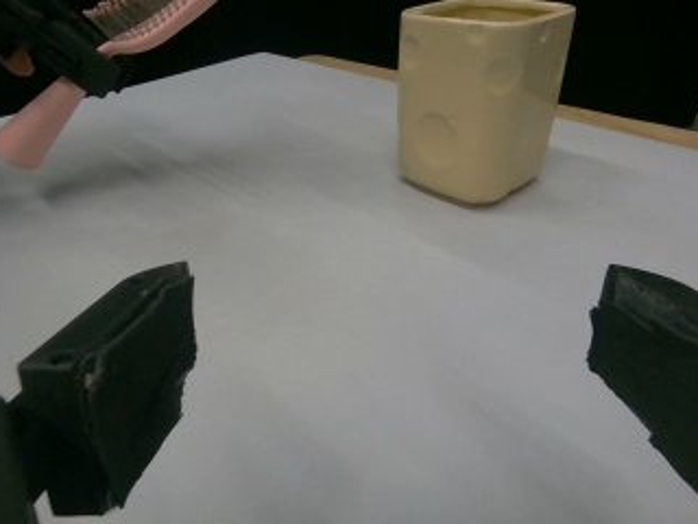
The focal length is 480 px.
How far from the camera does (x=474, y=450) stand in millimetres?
170

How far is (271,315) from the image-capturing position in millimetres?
233

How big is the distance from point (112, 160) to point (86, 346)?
37.9cm

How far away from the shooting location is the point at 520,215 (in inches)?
11.70

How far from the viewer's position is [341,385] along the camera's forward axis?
196 millimetres

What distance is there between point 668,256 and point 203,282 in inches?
9.90

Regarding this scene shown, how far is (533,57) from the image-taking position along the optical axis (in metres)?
0.253

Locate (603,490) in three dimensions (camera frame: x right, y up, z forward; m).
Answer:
(0.084, -0.076, 0.157)

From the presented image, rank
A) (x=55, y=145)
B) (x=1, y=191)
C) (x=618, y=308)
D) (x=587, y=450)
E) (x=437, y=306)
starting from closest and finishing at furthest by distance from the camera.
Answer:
(x=618, y=308) → (x=587, y=450) → (x=437, y=306) → (x=1, y=191) → (x=55, y=145)

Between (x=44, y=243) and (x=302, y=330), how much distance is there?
7.42 inches

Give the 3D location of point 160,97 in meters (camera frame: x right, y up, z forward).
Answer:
(-0.212, 0.185, 0.529)

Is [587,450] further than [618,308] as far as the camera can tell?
Yes

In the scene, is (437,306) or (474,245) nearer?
(437,306)

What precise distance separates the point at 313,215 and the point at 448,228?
0.086 m

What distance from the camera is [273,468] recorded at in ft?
0.550

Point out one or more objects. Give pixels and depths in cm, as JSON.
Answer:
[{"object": "brush", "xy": [35, 127], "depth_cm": 28.9}]

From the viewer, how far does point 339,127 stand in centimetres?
43.1

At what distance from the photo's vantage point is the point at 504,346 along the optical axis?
21.0cm
